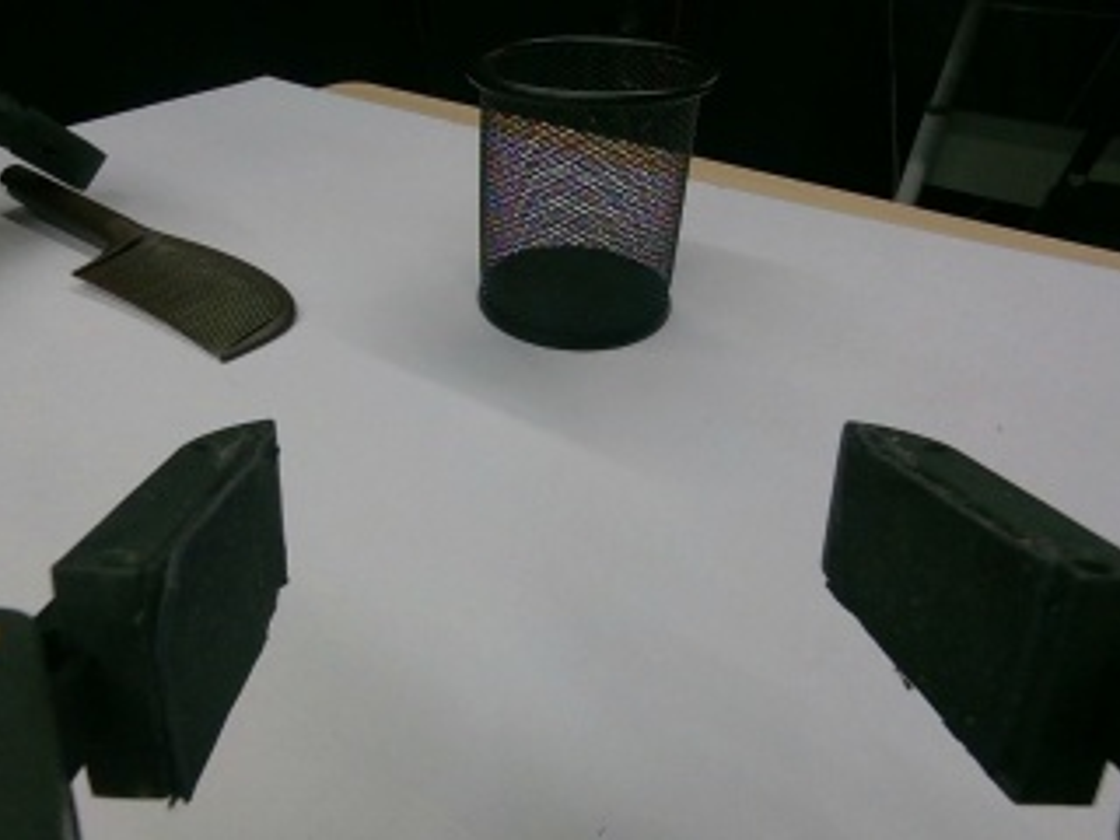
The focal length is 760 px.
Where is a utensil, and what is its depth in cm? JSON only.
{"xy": [208, 292], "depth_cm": 32.6}
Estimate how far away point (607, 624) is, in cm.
20.0
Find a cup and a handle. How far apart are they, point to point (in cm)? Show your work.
Cup: pixel (589, 99), depth ≈ 24.0 cm
Handle: pixel (64, 208), depth ≈ 37.3 cm
Offset across the image ≈ 24.1 cm
Depth offset = 37.3 − 24.0 = 13.3 cm
Total distance = √(offset across the image² + depth offset²) = √(24.1² + 13.3²) = 27.5 cm
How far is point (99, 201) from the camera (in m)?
0.419
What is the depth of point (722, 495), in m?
0.239
